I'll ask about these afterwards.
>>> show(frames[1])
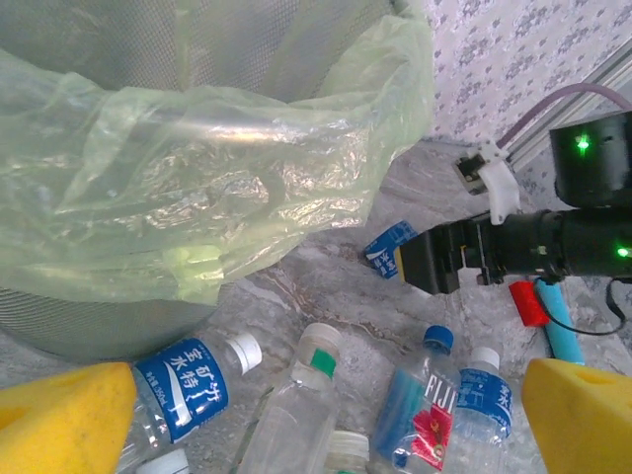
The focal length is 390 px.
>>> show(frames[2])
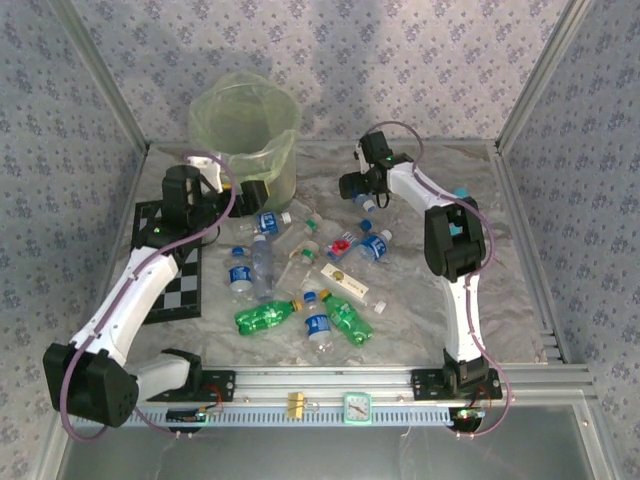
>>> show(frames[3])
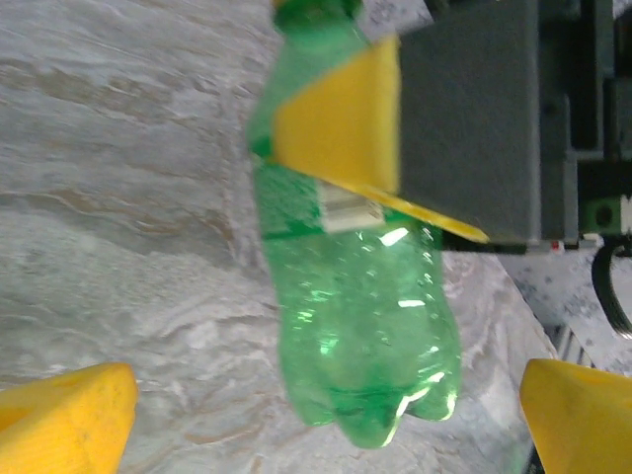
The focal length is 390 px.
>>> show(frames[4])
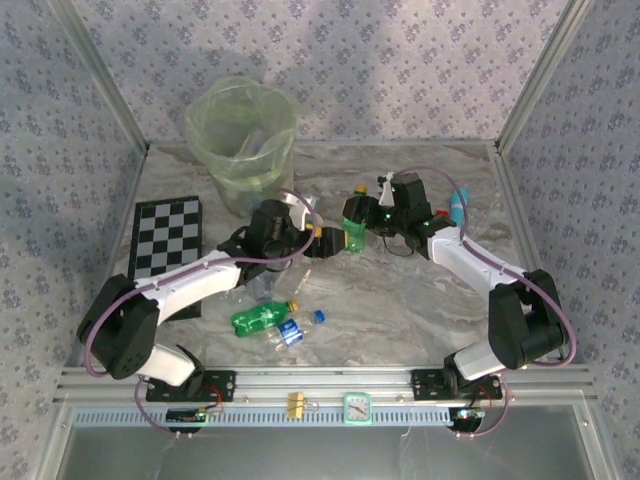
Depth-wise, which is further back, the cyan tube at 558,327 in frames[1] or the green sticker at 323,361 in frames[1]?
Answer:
cyan tube
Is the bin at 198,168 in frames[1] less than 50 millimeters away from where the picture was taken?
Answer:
no
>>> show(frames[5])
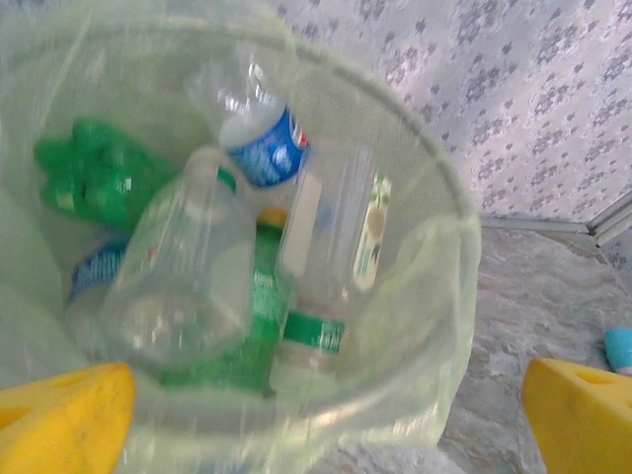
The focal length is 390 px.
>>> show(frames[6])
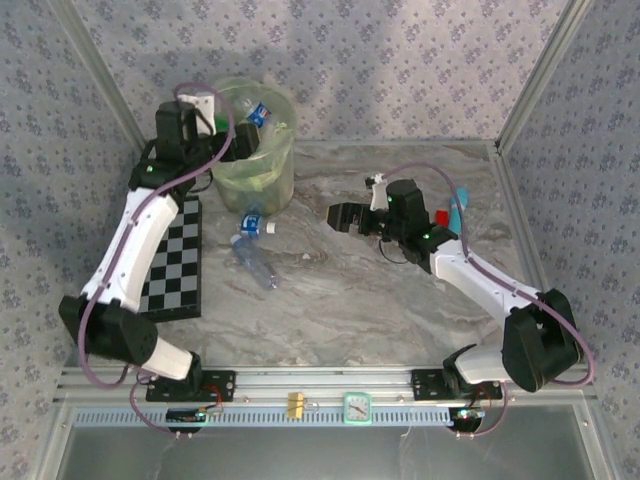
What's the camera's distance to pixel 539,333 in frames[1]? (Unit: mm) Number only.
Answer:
552
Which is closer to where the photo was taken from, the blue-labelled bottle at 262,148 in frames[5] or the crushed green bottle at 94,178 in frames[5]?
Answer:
crushed green bottle
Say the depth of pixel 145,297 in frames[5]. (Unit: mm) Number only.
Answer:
189
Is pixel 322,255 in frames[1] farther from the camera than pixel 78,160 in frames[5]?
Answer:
yes
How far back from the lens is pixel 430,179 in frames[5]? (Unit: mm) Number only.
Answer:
252
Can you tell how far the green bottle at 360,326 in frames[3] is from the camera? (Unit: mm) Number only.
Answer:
120
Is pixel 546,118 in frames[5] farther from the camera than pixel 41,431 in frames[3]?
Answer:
yes
